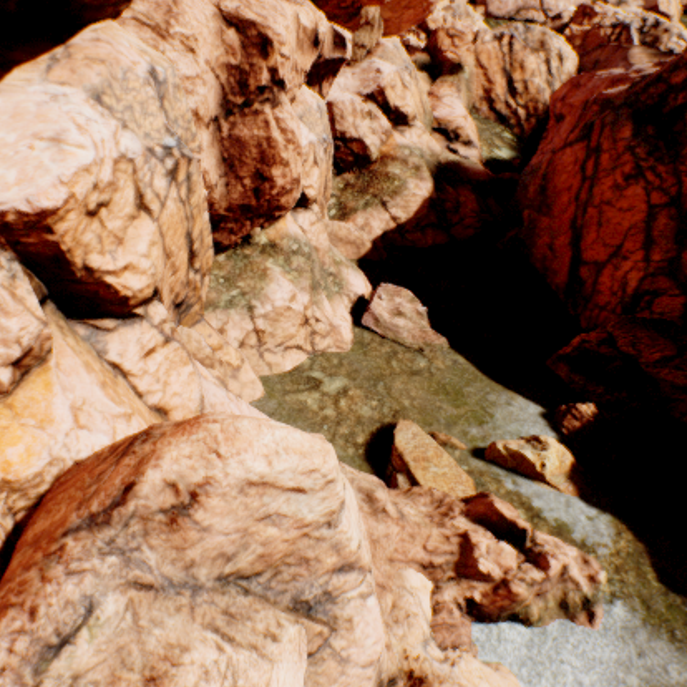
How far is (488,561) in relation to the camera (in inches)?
462

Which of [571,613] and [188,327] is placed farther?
[188,327]

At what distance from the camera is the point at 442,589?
1167cm

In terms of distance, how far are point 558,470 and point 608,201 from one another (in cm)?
1153

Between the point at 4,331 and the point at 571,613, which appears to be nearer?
the point at 4,331

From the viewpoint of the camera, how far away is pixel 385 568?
11.1 metres

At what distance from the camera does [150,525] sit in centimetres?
660

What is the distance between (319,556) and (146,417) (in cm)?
475

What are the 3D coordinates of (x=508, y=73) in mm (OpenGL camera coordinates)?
(12841, 21331, -41087)

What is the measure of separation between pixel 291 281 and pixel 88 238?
401 inches

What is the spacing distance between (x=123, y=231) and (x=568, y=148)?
22.0 metres

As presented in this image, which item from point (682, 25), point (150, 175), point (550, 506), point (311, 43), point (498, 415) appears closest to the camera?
point (150, 175)

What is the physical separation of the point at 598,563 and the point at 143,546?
35.2 ft

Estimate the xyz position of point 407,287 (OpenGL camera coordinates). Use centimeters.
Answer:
(283, 265, -2441)

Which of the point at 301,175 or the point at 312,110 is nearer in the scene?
the point at 301,175

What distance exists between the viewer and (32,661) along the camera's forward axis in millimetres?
5701

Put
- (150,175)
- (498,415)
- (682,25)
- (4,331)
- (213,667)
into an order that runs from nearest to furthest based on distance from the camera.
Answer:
(213,667) < (4,331) < (150,175) < (498,415) < (682,25)

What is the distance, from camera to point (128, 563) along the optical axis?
6.37 metres

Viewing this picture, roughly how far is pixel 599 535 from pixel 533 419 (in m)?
4.38

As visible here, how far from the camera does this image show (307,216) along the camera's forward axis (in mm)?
20895

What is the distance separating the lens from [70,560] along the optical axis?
20.6 feet

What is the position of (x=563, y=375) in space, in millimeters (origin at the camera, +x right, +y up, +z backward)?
(7890, -1063, -20083)

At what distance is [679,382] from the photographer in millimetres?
18144
